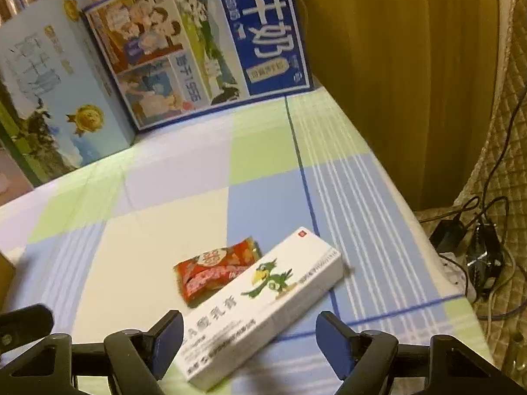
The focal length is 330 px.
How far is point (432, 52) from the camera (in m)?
0.48
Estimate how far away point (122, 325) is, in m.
0.25
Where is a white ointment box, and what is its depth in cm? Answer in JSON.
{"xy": [246, 314], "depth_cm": 19.7}
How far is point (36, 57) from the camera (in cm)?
32.3
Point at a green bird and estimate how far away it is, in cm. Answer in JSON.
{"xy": [270, 280], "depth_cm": 20.8}
